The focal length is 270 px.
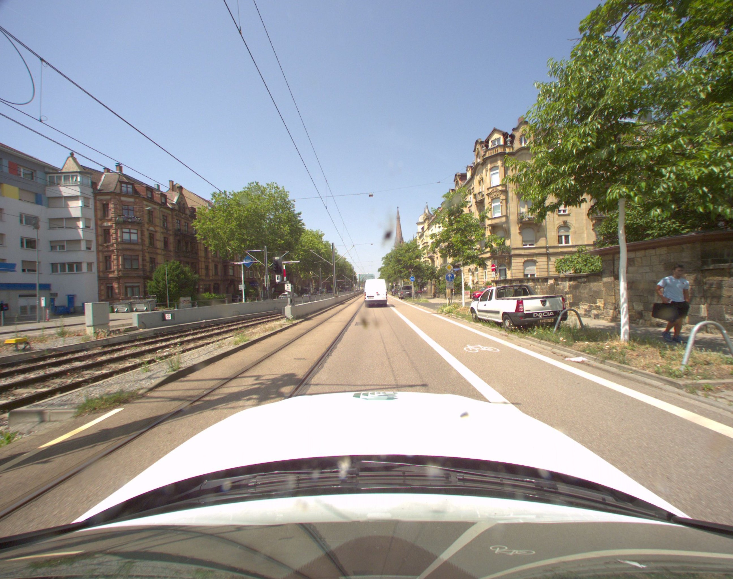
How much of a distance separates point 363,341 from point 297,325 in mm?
5435

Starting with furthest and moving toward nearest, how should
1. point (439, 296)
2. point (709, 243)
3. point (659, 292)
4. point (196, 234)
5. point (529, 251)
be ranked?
1. point (196, 234)
2. point (439, 296)
3. point (529, 251)
4. point (709, 243)
5. point (659, 292)

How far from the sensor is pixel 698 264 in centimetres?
714

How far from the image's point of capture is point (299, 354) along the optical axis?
261 inches

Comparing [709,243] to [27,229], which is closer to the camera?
[709,243]

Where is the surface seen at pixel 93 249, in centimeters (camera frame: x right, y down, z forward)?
(-3657, -494, 3601)

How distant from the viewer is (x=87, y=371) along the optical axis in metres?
7.02

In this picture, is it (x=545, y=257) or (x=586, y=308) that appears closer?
(x=586, y=308)

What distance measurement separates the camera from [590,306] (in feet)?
35.4

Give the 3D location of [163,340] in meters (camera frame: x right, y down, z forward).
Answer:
(-8.99, 2.24, 11.83)

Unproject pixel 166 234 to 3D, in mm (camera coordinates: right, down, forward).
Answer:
(-32255, -8272, 43189)

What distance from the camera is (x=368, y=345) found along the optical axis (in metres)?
7.52

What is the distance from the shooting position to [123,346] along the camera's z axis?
10930mm

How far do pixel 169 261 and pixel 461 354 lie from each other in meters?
50.9

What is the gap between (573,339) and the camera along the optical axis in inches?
271

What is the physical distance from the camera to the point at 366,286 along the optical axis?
23.7m

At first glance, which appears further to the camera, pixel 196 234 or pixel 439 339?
pixel 196 234

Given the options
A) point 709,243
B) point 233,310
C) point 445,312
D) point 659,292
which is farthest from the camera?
point 233,310

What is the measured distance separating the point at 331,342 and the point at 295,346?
40.6 inches

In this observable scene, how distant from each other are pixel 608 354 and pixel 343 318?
11.6 m

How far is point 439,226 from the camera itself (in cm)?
1661

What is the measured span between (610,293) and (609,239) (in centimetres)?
614

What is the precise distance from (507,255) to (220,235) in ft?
147
